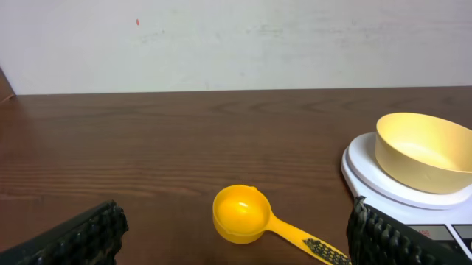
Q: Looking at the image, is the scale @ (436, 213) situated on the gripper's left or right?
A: Going by the photo, right.
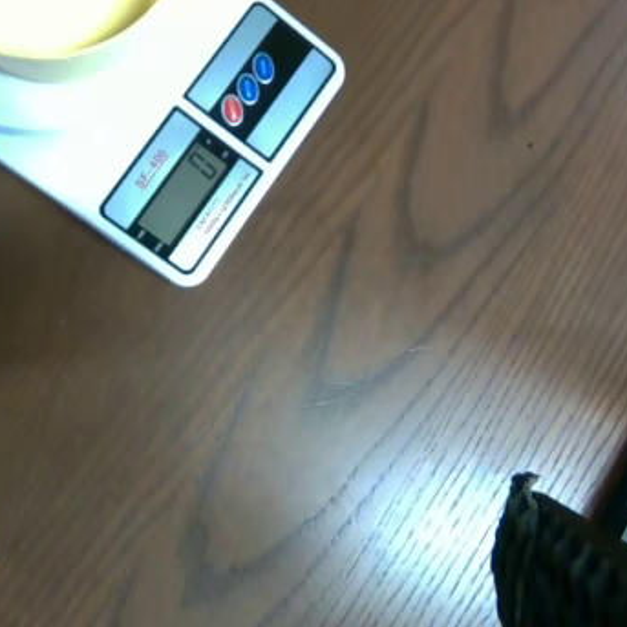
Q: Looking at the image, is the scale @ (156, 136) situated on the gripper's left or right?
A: Going by the photo, left.
